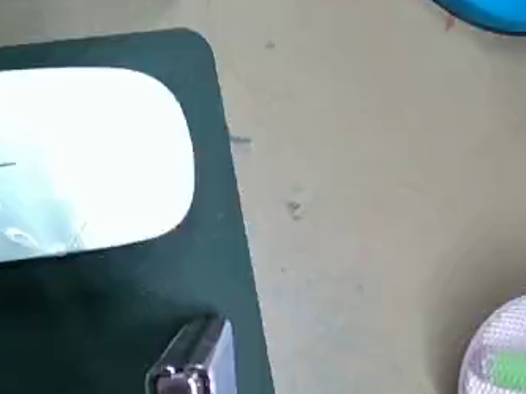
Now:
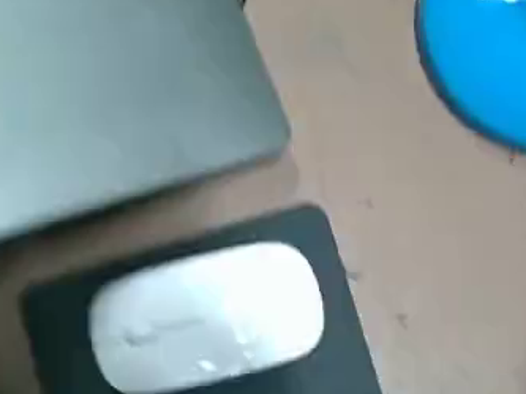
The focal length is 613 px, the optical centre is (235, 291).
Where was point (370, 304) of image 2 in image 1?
[254, 184]
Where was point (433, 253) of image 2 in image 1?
[341, 129]
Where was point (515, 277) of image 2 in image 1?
[432, 175]
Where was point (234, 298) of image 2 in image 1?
[66, 140]
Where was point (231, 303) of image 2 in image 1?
[61, 146]
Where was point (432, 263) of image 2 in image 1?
[338, 141]
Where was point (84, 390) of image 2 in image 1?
out of view
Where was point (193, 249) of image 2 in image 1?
[12, 66]
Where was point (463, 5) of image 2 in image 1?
out of view
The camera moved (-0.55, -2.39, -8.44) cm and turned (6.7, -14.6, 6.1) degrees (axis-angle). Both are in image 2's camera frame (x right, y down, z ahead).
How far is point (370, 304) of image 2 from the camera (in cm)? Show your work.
Same point in image 1: (254, 184)
Lens distortion: small
Corrected for the turn = (254, 184) rotated by (-6.7, 14.6, -6.1) degrees = (405, 244)
Shift in y = 244 - 304 = -60 px
Pixels from centre = 244 - 291 = -47 px
Depth = (focal length * move down - pixels from centre * move ahead) / shift = (613 * (-2.39) - (-47) * (-8.44)) / (-60) = (-1465.07 - 396.68) / (-60) = -1861.75 / (-60) = 31.0 cm
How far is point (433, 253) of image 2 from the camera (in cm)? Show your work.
Same point in image 1: (341, 129)
Lens distortion: small
Corrected for the turn = (341, 129) rotated by (-6.7, 14.6, -6.1) degrees = (492, 175)
Shift in y = 175 - 253 = -78 px
Pixels from centre = 175 - 291 = -116 px
Depth = (focal length * move down - pixels from centre * move ahead) / shift = (613 * (-2.39) - (-116) * (-8.44)) / (-78) = (-1465.07 - 979.04) / (-78) = -2444.11 / (-78) = 31.3 cm
